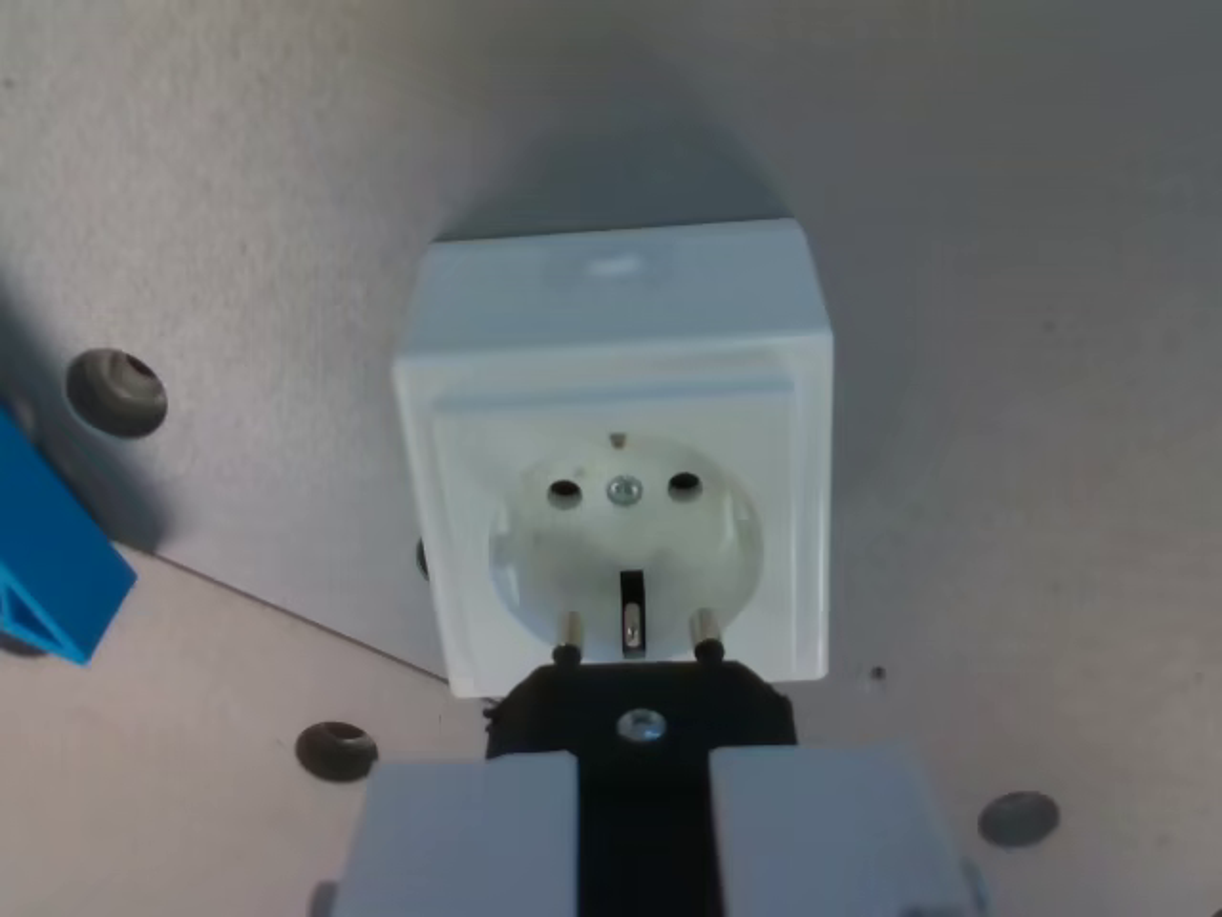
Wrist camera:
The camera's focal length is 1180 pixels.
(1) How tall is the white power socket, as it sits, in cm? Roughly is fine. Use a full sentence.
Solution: The white power socket stands 5 cm high.
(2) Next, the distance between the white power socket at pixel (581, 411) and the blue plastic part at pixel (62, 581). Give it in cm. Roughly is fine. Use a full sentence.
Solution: The white power socket at pixel (581, 411) and the blue plastic part at pixel (62, 581) are 11 cm apart.
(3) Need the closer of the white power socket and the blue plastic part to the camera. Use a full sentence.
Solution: Looking at the white power socket and the blue plastic part, what sits nearer the lens is the white power socket.
